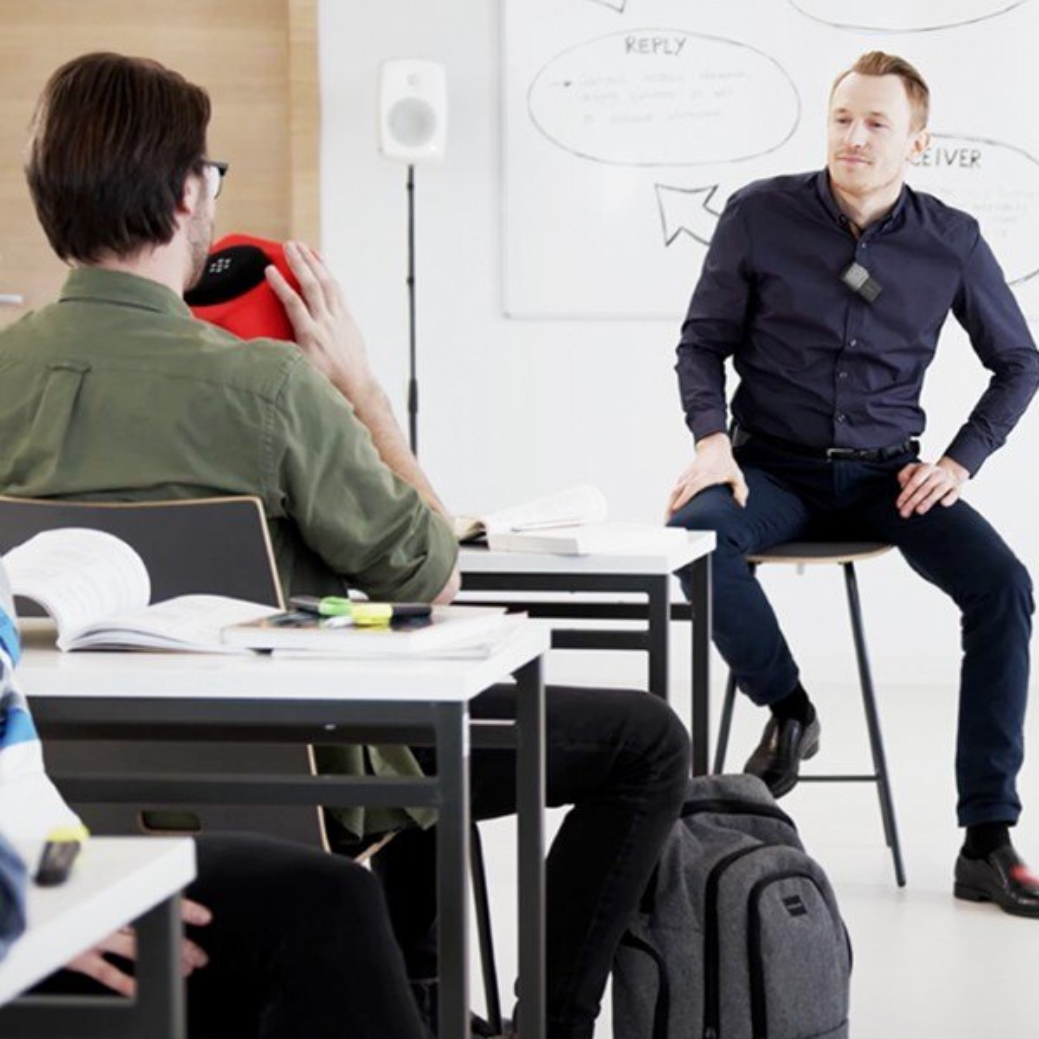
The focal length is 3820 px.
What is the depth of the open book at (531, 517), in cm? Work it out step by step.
Edge pixels: (460, 542), (606, 503)
Actual span: about 22.5 cm
Span in pixels = sqrt((606 - 460)^2 + (542 - 503)^2) = 151 px
Depth = focal length * actual span / span in pixels = 3820 * 22.5 / 151 = 569.2 cm
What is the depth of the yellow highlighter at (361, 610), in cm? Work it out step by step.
Edge pixels: (289, 606), (429, 619)
Actual span: about 15.3 cm
Span in pixels = sqrt((429 - 289)^2 + (619 - 606)^2) = 141 px
Depth = focal length * actual span / span in pixels = 3820 * 15.3 / 141 = 414.5 cm
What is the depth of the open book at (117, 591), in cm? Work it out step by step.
Edge pixels: (30, 600), (273, 607)
Actual span: about 25.9 cm
Span in pixels = sqrt((273 - 30)^2 + (607 - 600)^2) = 243 px
Depth = focal length * actual span / span in pixels = 3820 * 25.9 / 243 = 407.2 cm
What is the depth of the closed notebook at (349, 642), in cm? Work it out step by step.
Edge pixels: (226, 642), (507, 627)
Actual span: about 29.0 cm
Span in pixels = sqrt((507 - 226)^2 + (642 - 627)^2) = 281 px
Depth = focal length * actual span / span in pixels = 3820 * 29.0 / 281 = 394.2 cm
